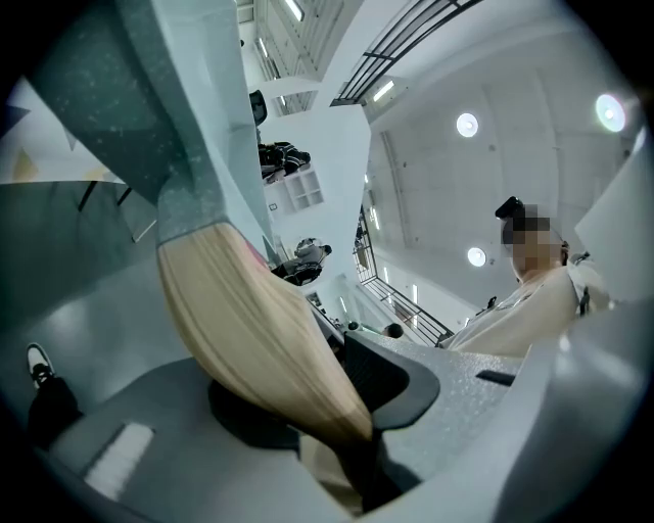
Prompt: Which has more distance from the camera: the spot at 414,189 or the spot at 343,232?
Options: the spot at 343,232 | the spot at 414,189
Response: the spot at 414,189

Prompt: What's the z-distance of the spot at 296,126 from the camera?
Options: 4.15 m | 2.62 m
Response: 2.62 m

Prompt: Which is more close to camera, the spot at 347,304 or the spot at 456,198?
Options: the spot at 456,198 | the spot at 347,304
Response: the spot at 456,198

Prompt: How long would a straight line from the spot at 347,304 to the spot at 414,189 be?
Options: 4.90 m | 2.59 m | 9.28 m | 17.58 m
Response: 4.90 m

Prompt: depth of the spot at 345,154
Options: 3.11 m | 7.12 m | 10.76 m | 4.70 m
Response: 3.11 m

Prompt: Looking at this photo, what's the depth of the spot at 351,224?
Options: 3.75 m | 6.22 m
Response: 3.75 m

